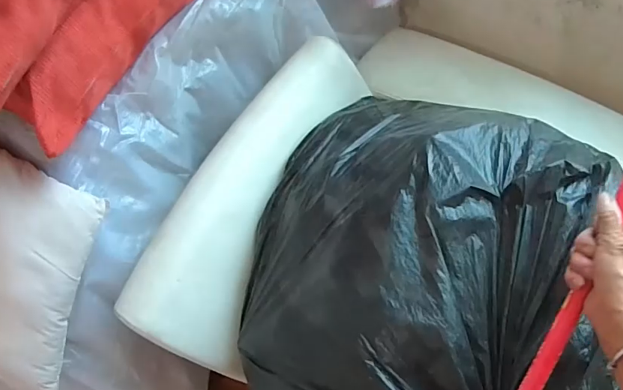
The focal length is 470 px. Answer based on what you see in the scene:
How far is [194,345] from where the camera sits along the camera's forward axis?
766 millimetres

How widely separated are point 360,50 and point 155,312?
712 millimetres

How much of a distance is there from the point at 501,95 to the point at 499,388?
0.59 metres

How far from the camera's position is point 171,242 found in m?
0.80

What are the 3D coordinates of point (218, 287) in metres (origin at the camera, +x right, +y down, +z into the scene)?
(-0.168, 0.154, 0.804)

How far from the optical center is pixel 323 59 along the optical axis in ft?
3.04

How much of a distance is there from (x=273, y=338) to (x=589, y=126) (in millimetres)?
707

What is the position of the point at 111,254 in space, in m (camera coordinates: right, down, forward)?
(-0.393, 0.091, 0.837)

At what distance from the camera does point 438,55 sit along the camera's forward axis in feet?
3.26

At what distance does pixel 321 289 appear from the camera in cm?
69.3

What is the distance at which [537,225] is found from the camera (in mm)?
598

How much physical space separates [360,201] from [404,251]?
114mm

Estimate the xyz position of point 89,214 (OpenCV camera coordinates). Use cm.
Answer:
(-38.4, 1.4, 73.2)

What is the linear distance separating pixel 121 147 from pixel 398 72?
593mm

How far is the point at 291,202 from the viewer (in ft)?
2.64

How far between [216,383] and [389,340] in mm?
744

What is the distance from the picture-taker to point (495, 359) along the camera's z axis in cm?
57.4

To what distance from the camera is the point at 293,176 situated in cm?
84.6
